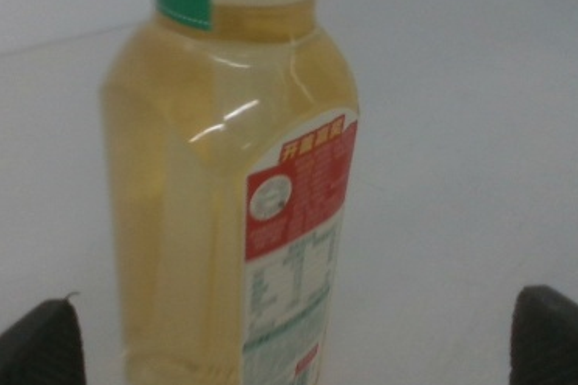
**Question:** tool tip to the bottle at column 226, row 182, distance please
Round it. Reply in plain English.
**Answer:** Approximately 5 centimetres.

